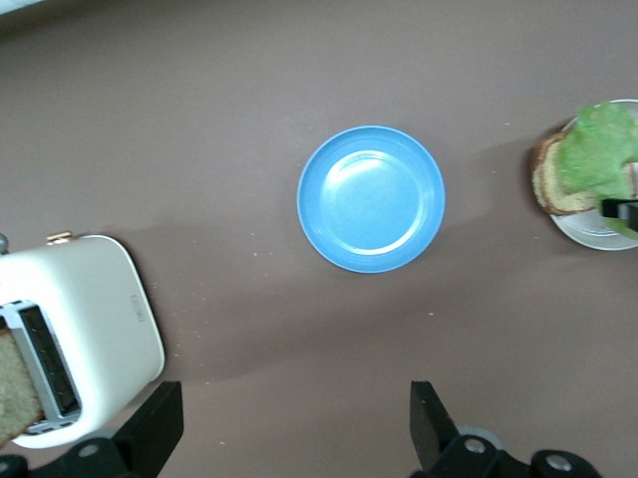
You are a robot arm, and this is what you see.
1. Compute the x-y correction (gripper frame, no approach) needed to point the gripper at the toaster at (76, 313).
The gripper should go 260 millimetres left and 37 millimetres down.
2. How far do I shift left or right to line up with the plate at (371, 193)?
Should be 77 millimetres right.
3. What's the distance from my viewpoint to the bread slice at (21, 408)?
Maybe 409 millimetres.
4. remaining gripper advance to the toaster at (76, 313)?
About 253 millimetres along the axis.
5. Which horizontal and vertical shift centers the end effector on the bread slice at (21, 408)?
That's 311 millimetres left and 136 millimetres down.
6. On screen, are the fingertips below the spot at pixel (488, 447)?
No.
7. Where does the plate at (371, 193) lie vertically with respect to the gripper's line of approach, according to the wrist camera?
98 millimetres up.
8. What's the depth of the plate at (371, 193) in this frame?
Approximately 534 millimetres.
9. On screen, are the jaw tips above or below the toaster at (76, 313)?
In the image, the jaw tips are below the toaster at (76, 313).
